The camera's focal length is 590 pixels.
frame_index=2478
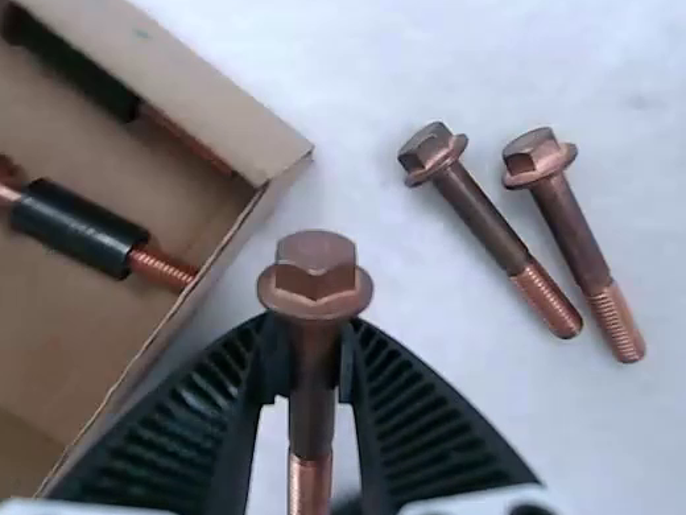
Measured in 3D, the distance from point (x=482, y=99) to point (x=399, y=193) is 36 millimetres.
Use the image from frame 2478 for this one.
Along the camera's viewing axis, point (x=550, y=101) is 170 millimetres out.
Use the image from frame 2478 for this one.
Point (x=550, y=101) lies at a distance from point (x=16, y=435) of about 211 millimetres.
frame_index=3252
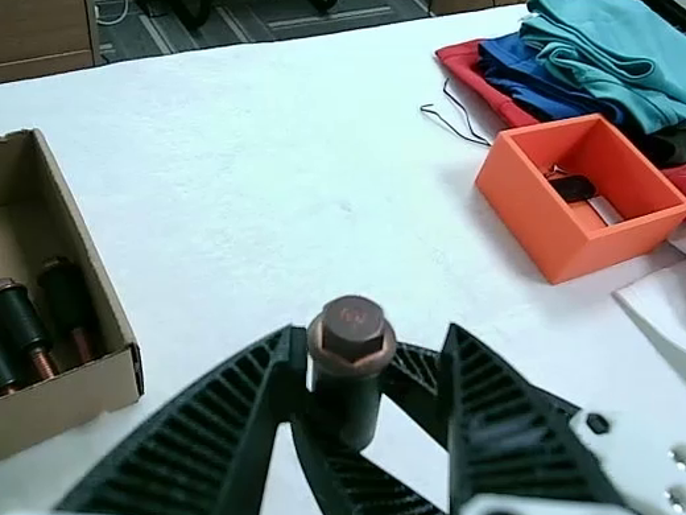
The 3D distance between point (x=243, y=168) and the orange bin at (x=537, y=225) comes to 212 millimetres.
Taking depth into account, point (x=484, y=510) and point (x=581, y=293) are 369 millimetres apart.
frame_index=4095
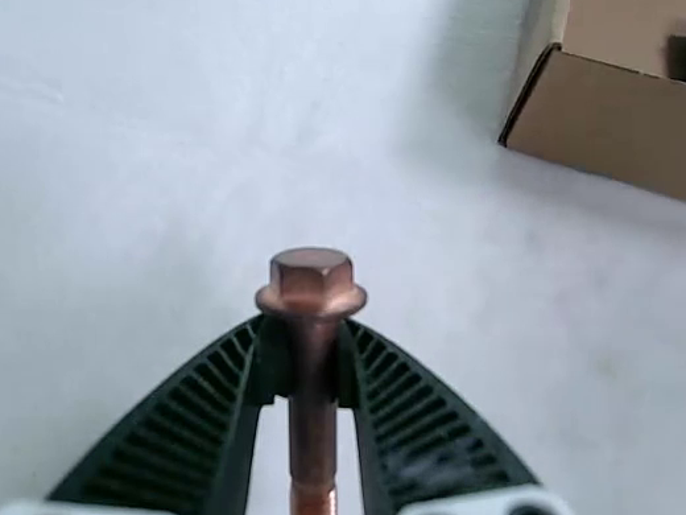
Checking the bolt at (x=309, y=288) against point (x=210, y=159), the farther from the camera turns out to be point (x=210, y=159).
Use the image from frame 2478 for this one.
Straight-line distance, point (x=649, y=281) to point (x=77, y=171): 184 millimetres.
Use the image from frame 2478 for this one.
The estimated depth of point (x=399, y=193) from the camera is 183 millimetres.
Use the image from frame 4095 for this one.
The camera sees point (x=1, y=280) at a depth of 189 millimetres.
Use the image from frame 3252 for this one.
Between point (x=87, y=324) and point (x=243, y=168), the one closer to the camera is point (x=87, y=324).
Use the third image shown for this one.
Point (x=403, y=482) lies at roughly 86 millimetres from the camera.
